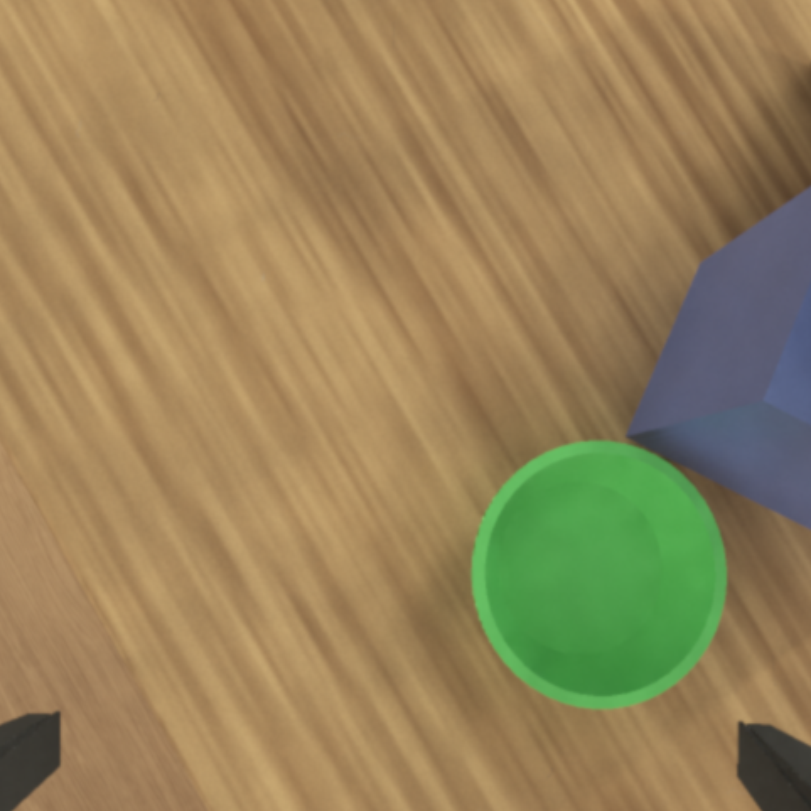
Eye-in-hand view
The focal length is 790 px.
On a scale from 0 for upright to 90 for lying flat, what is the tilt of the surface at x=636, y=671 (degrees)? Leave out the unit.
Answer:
19
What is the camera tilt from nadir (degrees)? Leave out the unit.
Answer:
9
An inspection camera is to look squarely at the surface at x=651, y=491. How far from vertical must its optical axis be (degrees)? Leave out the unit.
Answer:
66
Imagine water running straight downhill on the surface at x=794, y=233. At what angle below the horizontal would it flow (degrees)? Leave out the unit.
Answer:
90
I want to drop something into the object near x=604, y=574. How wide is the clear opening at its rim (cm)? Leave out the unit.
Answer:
5.7
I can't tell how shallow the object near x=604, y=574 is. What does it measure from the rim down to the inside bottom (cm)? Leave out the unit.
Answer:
1.7
